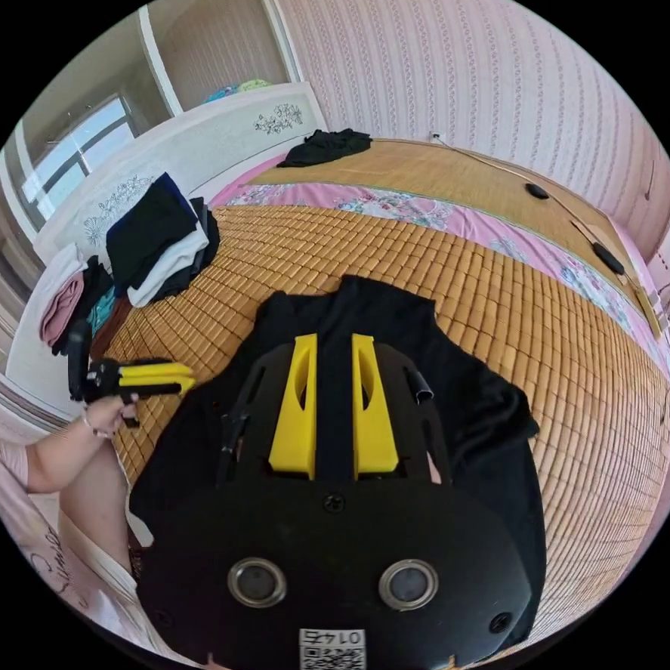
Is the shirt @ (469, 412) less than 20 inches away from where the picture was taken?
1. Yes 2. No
1
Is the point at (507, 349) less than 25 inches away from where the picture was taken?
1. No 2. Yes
2
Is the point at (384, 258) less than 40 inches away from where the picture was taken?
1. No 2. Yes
2
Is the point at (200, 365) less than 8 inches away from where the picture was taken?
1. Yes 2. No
2
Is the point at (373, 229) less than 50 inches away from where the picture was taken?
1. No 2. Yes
2
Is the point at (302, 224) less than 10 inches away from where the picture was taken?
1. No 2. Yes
1
